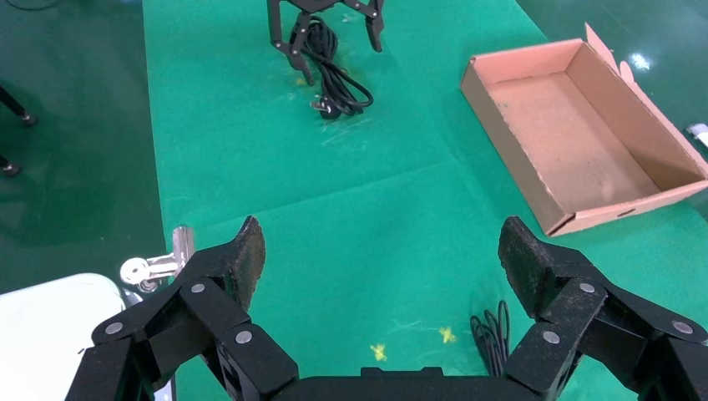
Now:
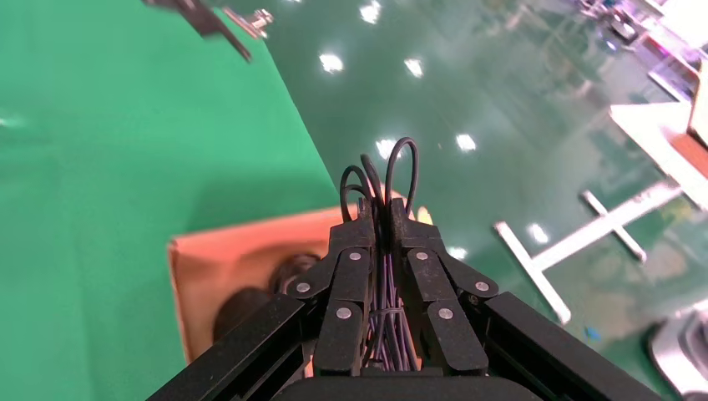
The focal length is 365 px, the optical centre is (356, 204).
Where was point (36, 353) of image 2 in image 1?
[411, 120]
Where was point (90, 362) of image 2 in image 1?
[435, 125]
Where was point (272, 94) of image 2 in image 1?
out of view
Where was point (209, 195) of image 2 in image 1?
[466, 49]
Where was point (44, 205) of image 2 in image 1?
[385, 56]
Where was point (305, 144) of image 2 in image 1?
[520, 14]
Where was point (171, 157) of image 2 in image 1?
[437, 29]
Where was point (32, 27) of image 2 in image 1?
out of view
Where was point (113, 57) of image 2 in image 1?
out of view
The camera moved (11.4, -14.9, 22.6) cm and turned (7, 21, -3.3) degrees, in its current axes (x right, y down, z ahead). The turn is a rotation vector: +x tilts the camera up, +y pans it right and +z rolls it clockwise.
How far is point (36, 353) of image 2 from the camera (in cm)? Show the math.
Same point in image 1: (411, 120)
Lens distortion: small
With the camera's turn undone = (411, 120) rotated by (-7, -21, 3.3) degrees = (279, 165)
Shift in x = 279 - 36 = 243 px
Pixels from centre = 279 - 356 = -77 px
Depth = (focal length · move right - pixels from centre · move ahead) / shift = (365 · 11.4 - (-77) · 22.6) / 243 = (4161 - (-1740.2)) / 243 = 5901.2 / 243 = 24.3 cm
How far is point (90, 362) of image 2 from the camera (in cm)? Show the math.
Same point in image 1: (435, 125)
Lens distortion: small
With the camera's turn undone = (435, 125) rotated by (-7, -21, 3.3) degrees = (302, 173)
Shift in x = 302 - 90 = 212 px
Pixels from centre = 302 - 356 = -54 px
Depth = (focal length · move right - pixels from centre · move ahead) / shift = (365 · 11.4 - (-54) · 22.6) / 212 = (4161 - (-1220.4)) / 212 = 5381.4 / 212 = 25.4 cm
